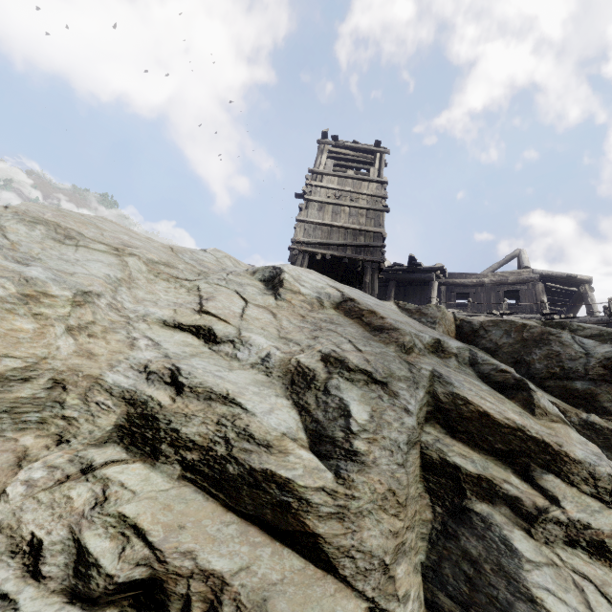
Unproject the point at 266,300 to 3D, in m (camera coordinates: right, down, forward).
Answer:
(-0.51, -0.07, 3.91)

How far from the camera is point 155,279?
3609mm

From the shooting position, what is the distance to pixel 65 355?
7.84ft

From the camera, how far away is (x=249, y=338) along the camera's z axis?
3.09m

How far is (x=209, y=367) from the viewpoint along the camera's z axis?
2.67 meters

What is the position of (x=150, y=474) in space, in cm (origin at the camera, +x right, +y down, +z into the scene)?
(-117, 127, 230)

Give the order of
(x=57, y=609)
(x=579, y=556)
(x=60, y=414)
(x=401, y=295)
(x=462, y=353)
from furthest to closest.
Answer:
(x=401, y=295) > (x=462, y=353) > (x=579, y=556) > (x=60, y=414) > (x=57, y=609)

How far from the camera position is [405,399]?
9.87 ft

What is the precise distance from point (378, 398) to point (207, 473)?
1592mm

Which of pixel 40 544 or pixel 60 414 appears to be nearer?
pixel 40 544

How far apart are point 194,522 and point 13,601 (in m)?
1.02

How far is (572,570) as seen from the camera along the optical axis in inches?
103

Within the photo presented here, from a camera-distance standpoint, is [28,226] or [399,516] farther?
[28,226]

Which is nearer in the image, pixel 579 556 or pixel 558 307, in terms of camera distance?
pixel 579 556

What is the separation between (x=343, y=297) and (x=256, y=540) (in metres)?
2.92

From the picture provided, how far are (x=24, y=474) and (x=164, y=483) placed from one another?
89cm

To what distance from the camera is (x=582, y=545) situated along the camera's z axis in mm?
2762

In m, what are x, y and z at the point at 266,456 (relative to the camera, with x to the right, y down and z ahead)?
(-0.30, 1.12, 2.29)

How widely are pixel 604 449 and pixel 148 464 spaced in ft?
19.4

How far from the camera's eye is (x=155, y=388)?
244 cm

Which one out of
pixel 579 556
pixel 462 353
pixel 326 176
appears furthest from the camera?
pixel 326 176

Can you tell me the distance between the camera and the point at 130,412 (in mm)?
2387

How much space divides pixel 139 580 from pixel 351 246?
37.7 ft
